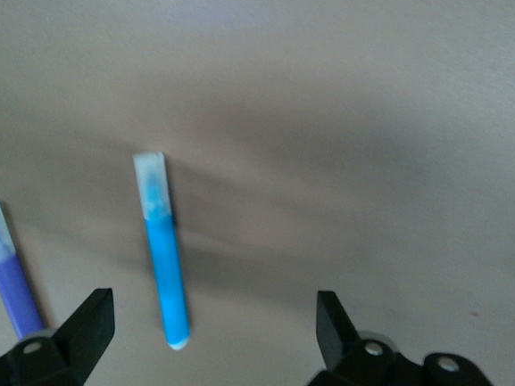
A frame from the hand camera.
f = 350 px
Input: Euclidean distance, fingertips → the blue marker seen at (161, 257) (m)?
Output: 0.052m
